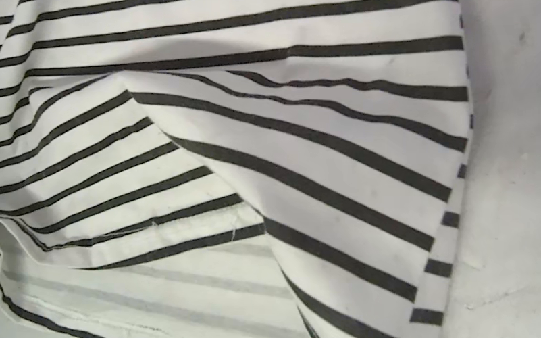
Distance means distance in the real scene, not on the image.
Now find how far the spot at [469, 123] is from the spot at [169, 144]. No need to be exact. I get 16 centimeters.
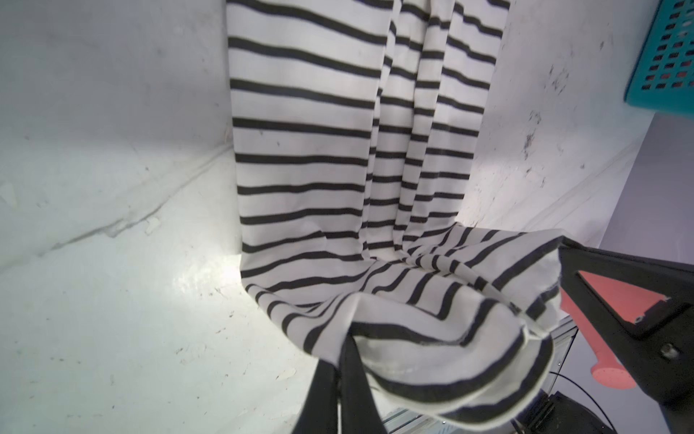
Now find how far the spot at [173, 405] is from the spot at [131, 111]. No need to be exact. I get 19 centimeters.
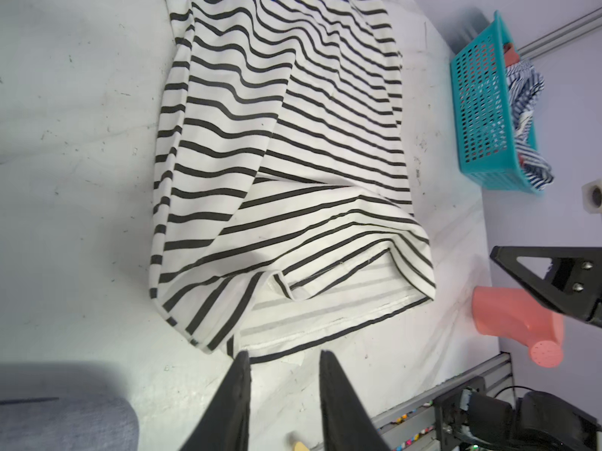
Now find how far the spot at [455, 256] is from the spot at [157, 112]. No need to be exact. I get 56 centimeters.
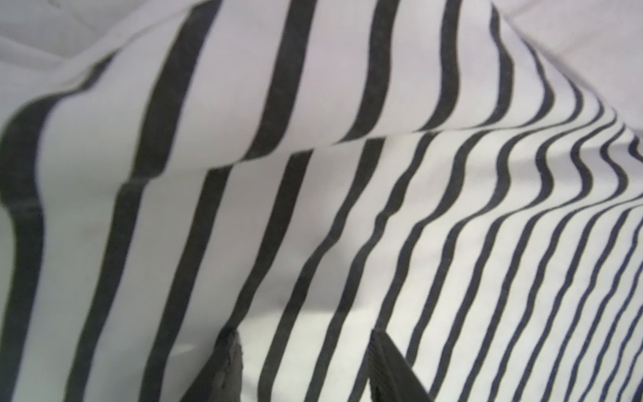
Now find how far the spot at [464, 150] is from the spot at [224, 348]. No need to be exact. I get 10 centimeters.
